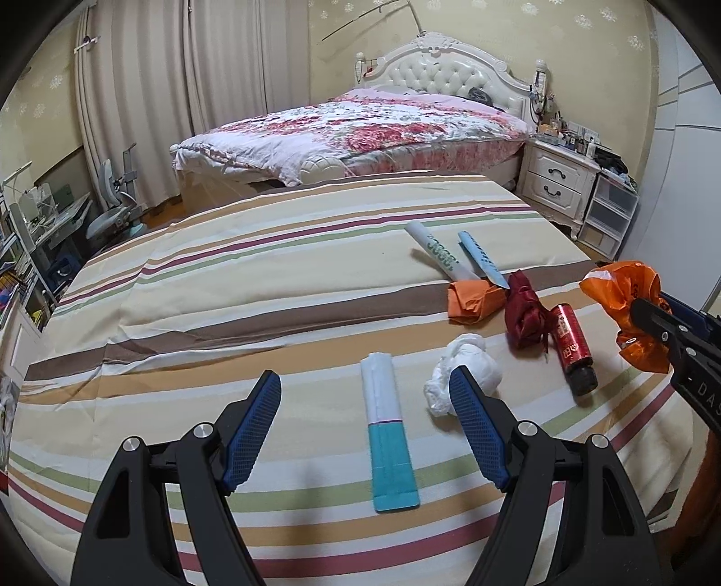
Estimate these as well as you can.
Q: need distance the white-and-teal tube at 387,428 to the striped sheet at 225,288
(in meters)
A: 0.190
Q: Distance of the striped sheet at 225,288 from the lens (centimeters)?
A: 23.5
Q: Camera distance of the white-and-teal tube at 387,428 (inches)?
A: 5.6
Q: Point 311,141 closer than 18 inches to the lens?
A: Nope.
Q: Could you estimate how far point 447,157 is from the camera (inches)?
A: 33.4
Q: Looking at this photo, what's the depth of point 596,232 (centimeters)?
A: 132.7
